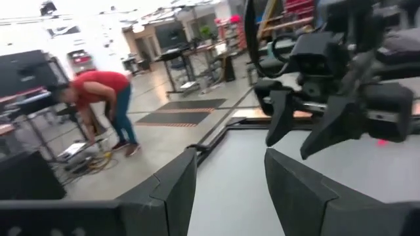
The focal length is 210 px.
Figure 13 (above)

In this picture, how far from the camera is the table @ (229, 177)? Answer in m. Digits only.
0.5
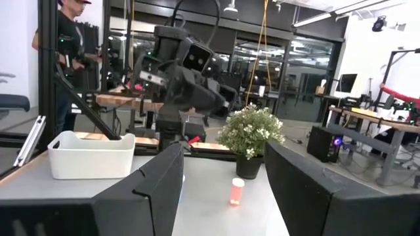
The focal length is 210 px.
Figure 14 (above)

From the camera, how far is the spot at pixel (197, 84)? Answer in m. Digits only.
0.3
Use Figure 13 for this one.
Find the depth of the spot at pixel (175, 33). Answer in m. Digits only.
4.1
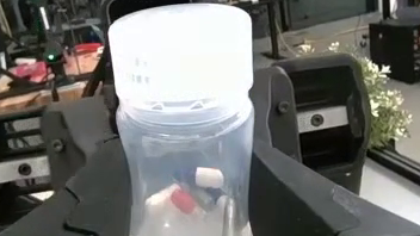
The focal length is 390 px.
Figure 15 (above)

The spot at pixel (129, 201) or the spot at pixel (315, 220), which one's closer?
spot at pixel (315, 220)
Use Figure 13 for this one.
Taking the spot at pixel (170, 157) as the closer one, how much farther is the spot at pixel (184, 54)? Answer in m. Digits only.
2.1
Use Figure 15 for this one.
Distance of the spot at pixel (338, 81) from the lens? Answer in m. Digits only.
0.2
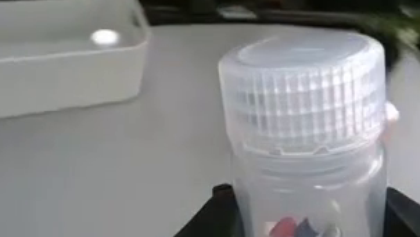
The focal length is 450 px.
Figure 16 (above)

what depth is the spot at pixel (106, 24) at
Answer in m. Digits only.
0.6
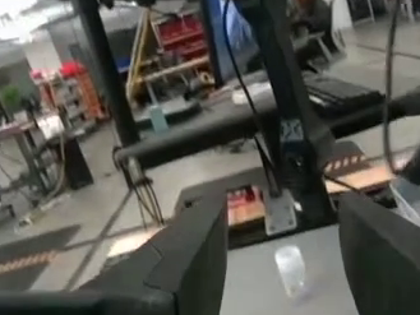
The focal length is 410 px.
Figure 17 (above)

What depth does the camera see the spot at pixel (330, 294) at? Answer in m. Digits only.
0.5
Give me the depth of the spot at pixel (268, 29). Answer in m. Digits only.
0.6
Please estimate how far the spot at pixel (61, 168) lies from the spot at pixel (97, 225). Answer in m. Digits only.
1.3
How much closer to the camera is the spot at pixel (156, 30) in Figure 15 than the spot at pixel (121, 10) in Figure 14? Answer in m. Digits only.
3.3
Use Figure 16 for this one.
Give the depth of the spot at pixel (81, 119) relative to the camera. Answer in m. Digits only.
0.5
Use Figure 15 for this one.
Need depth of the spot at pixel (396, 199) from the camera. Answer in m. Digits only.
0.6
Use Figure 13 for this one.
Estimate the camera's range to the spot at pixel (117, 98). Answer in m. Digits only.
2.6
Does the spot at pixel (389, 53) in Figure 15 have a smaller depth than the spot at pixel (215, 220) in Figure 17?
no
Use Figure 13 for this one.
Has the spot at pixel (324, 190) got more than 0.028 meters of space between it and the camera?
yes
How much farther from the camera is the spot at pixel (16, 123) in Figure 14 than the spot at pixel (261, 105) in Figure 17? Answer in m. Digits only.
1.9
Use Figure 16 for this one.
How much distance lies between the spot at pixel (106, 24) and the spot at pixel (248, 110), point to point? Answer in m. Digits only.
0.5
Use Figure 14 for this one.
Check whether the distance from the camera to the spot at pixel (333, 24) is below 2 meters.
no
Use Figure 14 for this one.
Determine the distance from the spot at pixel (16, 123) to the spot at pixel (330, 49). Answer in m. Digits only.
5.8
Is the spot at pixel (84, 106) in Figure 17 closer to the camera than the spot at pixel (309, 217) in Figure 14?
no
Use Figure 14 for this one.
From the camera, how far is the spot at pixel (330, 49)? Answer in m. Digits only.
4.8
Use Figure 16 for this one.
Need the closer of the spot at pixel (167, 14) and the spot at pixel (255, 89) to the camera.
spot at pixel (255, 89)
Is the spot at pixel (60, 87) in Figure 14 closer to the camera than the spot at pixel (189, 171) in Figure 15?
no
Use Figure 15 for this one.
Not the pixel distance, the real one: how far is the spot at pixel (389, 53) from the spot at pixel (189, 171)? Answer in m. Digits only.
3.6
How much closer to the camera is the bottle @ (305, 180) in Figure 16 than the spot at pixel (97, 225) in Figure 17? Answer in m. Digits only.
3.2
